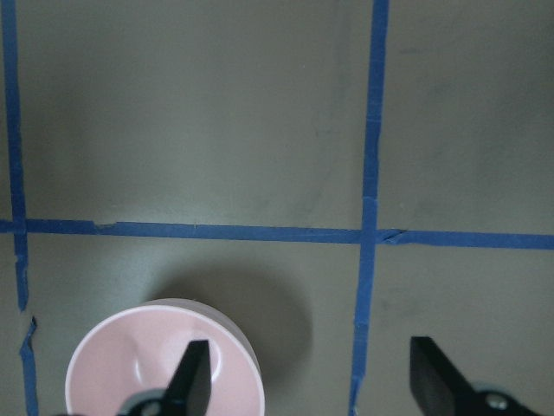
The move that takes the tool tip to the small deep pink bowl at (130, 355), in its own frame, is 11.7 cm left, 5.7 cm down and 11.4 cm forward.
